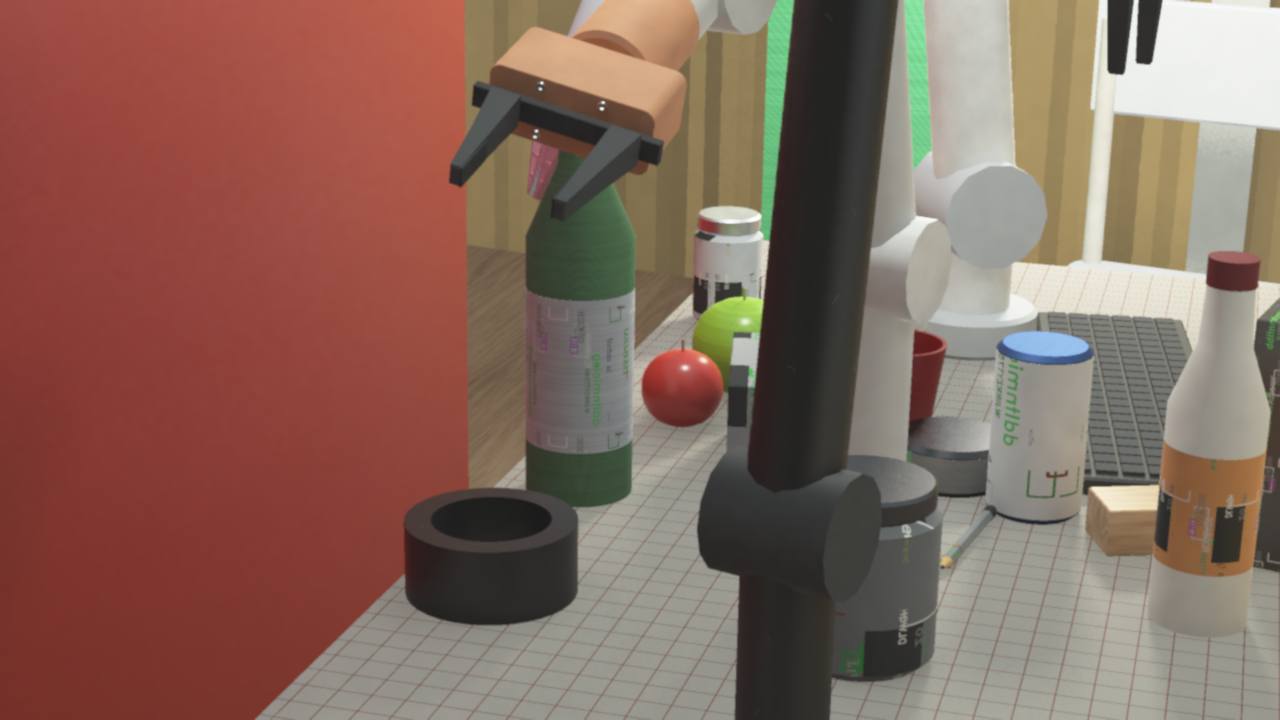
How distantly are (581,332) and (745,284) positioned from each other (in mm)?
473

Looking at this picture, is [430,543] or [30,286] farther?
[30,286]

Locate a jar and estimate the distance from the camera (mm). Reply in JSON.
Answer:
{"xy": [726, 256], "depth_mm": 1848}

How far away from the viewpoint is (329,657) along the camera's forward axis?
1214 millimetres

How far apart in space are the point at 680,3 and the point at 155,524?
766 mm

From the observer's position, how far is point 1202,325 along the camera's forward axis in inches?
48.43

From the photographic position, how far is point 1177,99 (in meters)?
2.953

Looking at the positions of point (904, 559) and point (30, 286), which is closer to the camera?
point (904, 559)

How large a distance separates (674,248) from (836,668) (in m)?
3.549

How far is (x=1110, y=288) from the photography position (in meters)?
2.027

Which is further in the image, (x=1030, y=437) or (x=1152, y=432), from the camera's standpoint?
(x=1152, y=432)

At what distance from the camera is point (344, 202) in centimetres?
197.2

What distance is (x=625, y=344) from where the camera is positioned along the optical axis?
143.0 centimetres

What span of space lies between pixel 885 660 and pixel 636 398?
1.751 feet

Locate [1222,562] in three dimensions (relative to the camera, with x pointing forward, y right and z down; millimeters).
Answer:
(1245, 350, 122)

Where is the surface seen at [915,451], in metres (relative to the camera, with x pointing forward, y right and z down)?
(1.477, 0.196, 0.065)

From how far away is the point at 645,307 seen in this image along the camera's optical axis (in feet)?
14.672

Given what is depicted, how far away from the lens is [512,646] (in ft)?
4.042
